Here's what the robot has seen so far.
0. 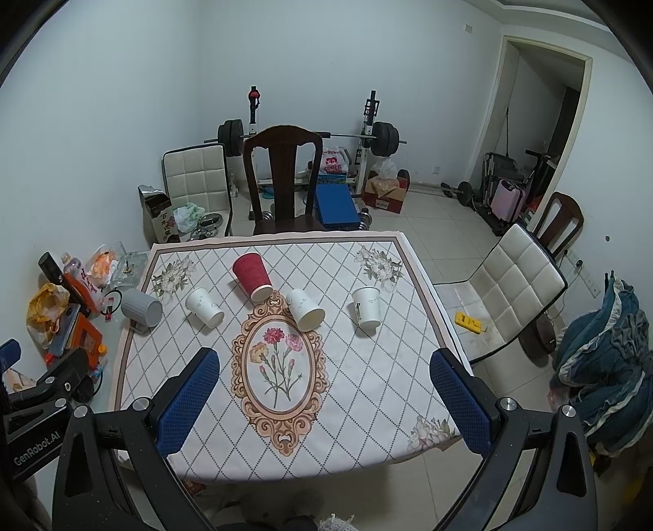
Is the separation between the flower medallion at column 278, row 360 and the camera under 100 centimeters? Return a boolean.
True
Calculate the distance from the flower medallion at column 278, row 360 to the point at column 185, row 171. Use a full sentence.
Going straight from the flower medallion at column 278, row 360 to the point at column 185, row 171 covers 130.6 centimeters.
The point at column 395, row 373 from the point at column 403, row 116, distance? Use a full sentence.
The distance separating the point at column 395, row 373 and the point at column 403, row 116 is roughly 250.5 centimeters.
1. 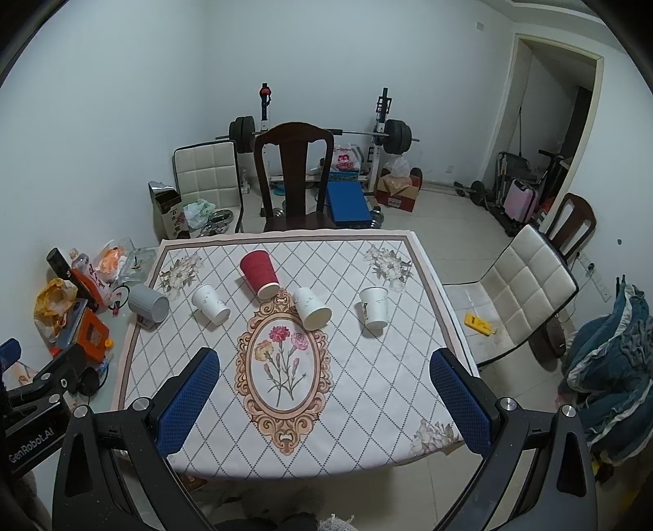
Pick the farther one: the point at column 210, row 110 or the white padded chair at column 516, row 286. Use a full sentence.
Between the point at column 210, row 110 and the white padded chair at column 516, row 286, the more distant from the lens is the point at column 210, row 110.
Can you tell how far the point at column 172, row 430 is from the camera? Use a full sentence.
The camera is separated from the point at column 172, row 430 by 6.4 centimeters.
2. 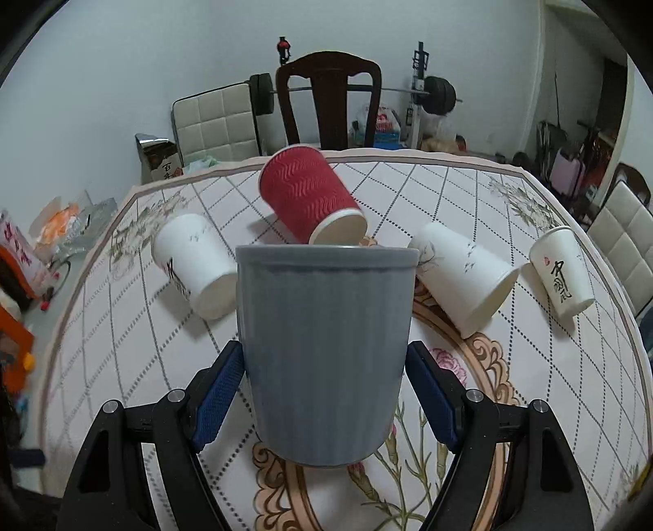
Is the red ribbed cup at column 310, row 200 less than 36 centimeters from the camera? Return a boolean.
True
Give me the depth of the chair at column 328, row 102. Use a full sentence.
Seen from the camera, the chair at column 328, row 102 lies at a depth of 83.5 centimeters.
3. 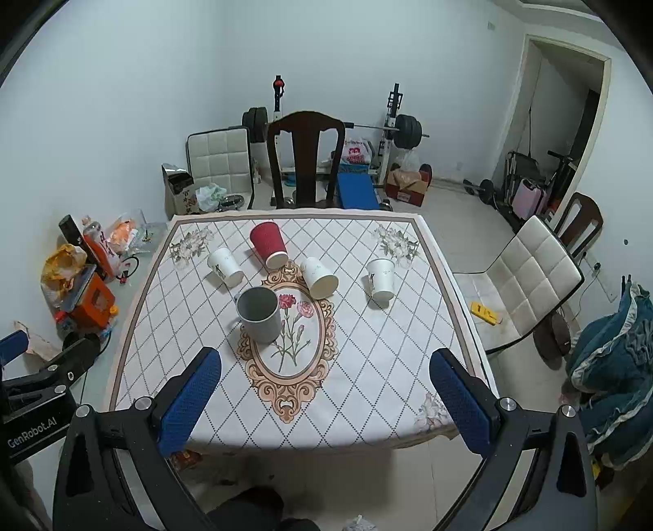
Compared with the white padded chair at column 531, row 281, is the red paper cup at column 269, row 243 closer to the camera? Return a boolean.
True
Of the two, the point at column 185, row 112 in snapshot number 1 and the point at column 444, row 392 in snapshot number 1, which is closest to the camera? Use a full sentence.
Of the point at column 185, row 112 in snapshot number 1 and the point at column 444, row 392 in snapshot number 1, nearest the camera position is the point at column 444, row 392 in snapshot number 1.
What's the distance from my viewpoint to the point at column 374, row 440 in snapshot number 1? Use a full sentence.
The distance between the lens and the point at column 374, row 440 in snapshot number 1 is 43.1 centimeters.
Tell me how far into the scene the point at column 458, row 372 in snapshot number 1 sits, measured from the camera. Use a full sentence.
The distance from the camera to the point at column 458, row 372 in snapshot number 1 is 8.7 centimeters.
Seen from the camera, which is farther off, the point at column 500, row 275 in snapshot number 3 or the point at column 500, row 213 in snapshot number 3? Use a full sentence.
Between the point at column 500, row 275 in snapshot number 3 and the point at column 500, row 213 in snapshot number 3, the greater distance from the camera belongs to the point at column 500, row 213 in snapshot number 3.
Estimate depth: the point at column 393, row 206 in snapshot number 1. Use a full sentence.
The distance between the lens and the point at column 393, row 206 in snapshot number 1 is 232.1 centimeters.
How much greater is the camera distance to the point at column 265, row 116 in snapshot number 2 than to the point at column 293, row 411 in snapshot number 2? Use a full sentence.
The range offset of the point at column 265, row 116 in snapshot number 2 beyond the point at column 293, row 411 in snapshot number 2 is 154.5 centimeters.
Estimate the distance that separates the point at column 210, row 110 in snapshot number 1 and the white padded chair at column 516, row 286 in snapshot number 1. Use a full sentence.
The 3D distance between the point at column 210, row 110 in snapshot number 1 and the white padded chair at column 516, row 286 in snapshot number 1 comes to 256.7 centimeters.
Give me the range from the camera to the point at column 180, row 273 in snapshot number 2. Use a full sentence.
The estimated depth of the point at column 180, row 273 in snapshot number 2 from the camera is 18.4 centimeters.
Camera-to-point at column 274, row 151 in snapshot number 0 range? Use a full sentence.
The camera depth at the point at column 274, row 151 in snapshot number 0 is 119.6 centimeters.
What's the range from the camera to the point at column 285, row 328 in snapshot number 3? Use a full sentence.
From the lens, the point at column 285, row 328 in snapshot number 3 is about 55.4 centimeters away.
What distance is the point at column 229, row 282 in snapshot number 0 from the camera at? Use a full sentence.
The camera's distance to the point at column 229, row 282 in snapshot number 0 comes out to 68.6 centimeters.
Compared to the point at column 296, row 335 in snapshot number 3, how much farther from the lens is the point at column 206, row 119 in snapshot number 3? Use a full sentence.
Behind the point at column 296, row 335 in snapshot number 3, at a greater camera distance, sits the point at column 206, row 119 in snapshot number 3, by 91.4 centimeters.
